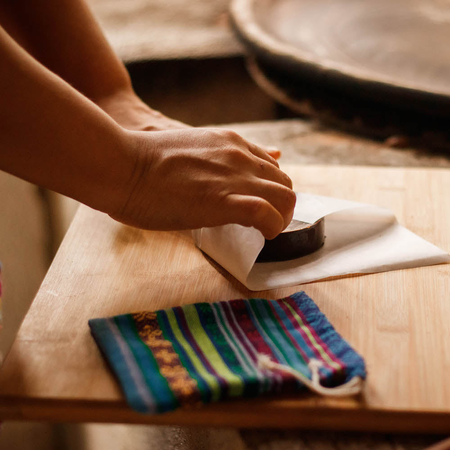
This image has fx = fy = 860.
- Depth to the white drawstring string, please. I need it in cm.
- Around 46.3 cm
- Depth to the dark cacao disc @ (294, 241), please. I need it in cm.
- Around 57.6 cm
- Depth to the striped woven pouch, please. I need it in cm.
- Around 48.5 cm
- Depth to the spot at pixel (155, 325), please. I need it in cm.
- Around 50.7 cm
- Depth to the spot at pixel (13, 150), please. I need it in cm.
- Around 49.0 cm
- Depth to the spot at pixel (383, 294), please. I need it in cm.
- Around 54.8 cm
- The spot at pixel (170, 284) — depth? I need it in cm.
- Around 56.2 cm
